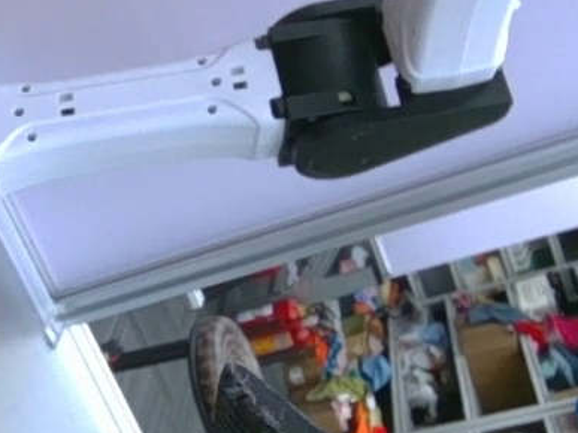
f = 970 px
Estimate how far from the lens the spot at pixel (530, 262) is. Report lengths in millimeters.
6209 millimeters or so.
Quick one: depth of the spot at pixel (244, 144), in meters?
I'd say 0.592 meters.
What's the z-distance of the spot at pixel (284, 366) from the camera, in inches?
Estimated at 173.1 inches.
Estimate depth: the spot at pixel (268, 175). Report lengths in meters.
Maybe 0.907 meters.
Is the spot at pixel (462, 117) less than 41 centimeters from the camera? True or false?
False.
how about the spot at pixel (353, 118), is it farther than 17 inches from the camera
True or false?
True.
